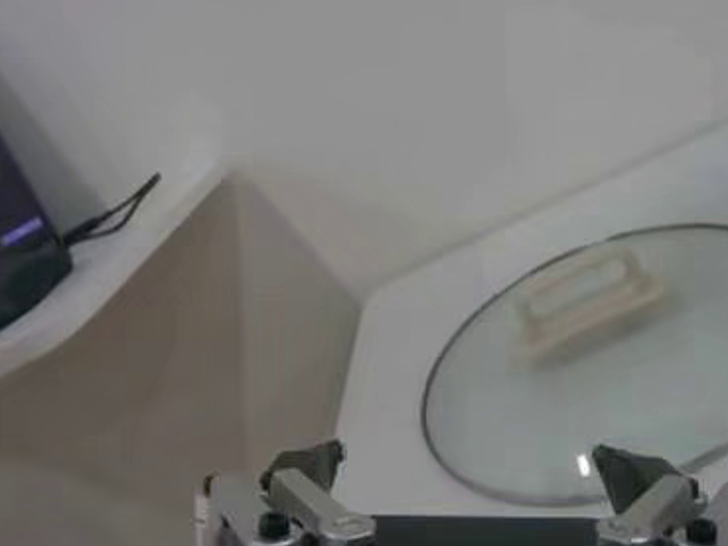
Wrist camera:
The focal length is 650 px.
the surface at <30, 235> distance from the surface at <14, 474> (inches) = 16
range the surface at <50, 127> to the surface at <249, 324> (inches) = 12
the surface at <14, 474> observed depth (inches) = 37
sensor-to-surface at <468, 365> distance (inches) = 20
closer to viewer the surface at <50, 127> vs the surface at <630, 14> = surface at <630, 14>
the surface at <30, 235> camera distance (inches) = 28
